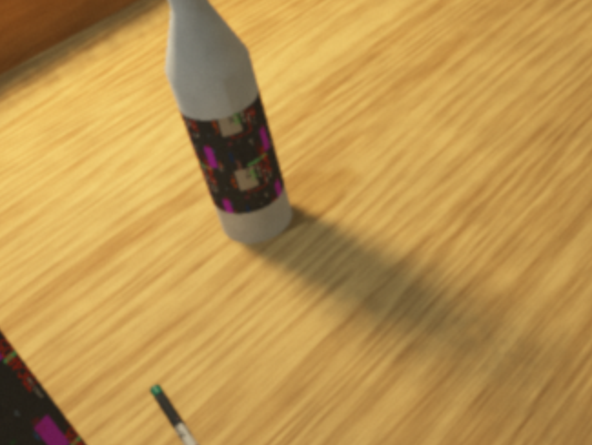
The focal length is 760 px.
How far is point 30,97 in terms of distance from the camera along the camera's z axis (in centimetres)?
111.0

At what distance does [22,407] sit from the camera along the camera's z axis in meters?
0.498

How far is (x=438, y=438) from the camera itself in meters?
0.573

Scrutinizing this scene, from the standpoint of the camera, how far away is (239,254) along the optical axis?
30.83 inches

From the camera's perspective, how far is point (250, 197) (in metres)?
0.754

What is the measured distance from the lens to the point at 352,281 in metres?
0.722

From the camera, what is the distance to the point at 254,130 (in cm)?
71.8

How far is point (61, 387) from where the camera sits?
0.695 metres

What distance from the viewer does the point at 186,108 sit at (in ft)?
2.294
